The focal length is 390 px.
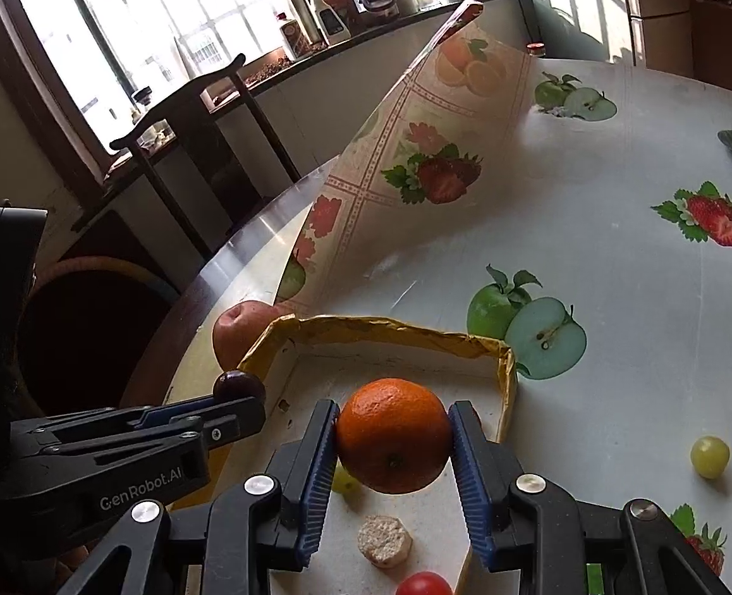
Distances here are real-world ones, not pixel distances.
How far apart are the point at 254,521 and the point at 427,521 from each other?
0.17 m

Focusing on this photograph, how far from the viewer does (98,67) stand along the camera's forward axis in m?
0.89

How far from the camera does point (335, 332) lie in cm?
28.9

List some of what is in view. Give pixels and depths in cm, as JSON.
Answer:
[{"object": "round orange tangerine", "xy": [392, 435], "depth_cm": 10.1}, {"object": "loose yellow-green grape", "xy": [708, 456], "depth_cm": 13.9}]

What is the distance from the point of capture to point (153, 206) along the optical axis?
1.05 metres

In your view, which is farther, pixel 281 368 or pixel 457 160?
pixel 457 160

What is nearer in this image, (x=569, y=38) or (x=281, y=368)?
(x=281, y=368)

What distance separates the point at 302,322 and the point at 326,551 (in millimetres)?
166

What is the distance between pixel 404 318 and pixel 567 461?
0.17 meters

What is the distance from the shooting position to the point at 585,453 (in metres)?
0.19

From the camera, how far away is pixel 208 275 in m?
0.58

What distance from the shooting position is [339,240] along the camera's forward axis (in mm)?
370

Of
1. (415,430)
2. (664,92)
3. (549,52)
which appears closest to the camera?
(415,430)

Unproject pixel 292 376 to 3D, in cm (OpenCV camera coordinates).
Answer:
(-6.1, 6.5, 31.3)

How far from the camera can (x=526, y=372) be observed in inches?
9.51

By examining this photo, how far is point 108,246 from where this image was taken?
104.5cm

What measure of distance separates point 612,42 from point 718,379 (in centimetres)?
147.6

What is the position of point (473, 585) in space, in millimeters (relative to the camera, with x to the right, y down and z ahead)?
(57, 159, 166)
